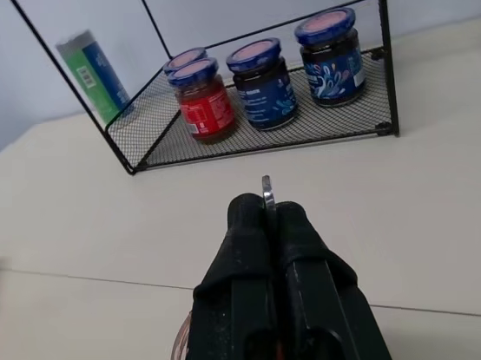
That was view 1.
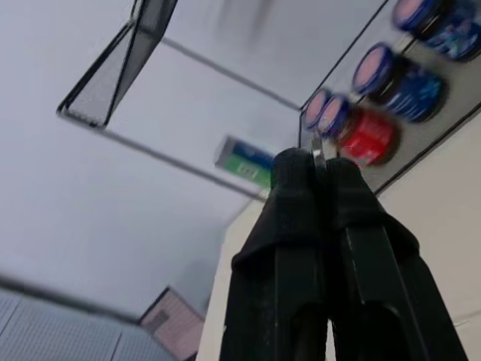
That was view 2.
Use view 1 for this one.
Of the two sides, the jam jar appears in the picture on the right.
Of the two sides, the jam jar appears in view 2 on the right.
